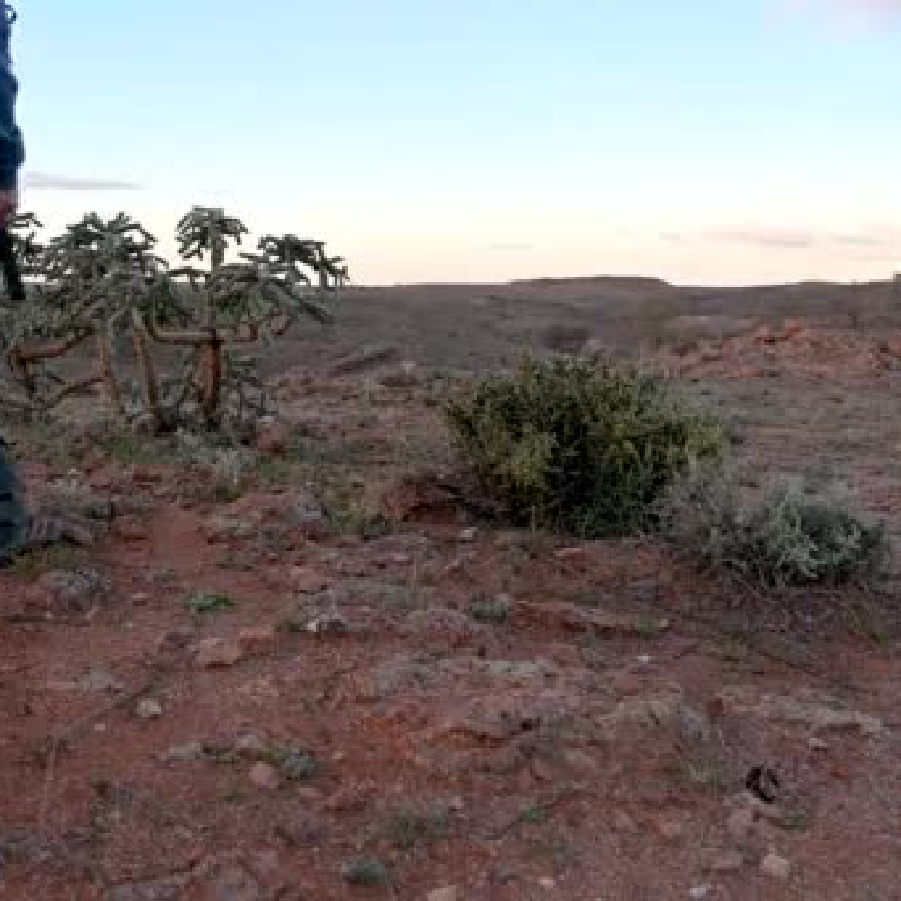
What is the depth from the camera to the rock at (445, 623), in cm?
377.0
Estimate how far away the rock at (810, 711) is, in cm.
349.2
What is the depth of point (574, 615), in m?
4.000
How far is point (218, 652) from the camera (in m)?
3.577
